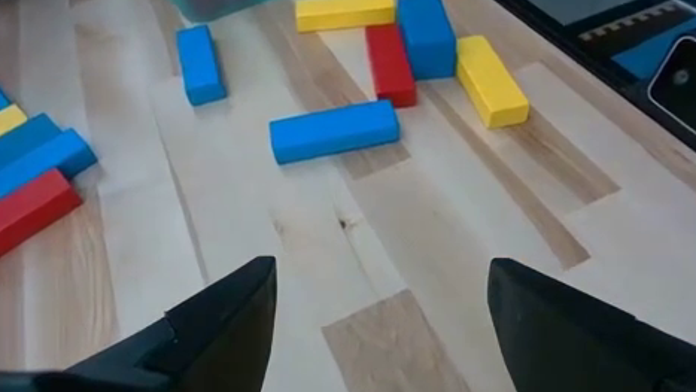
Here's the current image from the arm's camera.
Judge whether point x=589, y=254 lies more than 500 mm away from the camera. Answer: nope
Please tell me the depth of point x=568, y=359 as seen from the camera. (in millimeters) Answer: The camera is 76 mm from point x=568, y=359.
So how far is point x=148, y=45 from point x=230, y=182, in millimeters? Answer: My estimate is 172 mm.
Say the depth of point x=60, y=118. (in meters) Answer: About 0.329 m from the camera.
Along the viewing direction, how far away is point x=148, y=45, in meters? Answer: Maybe 0.378 m.
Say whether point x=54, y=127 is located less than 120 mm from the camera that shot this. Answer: nope
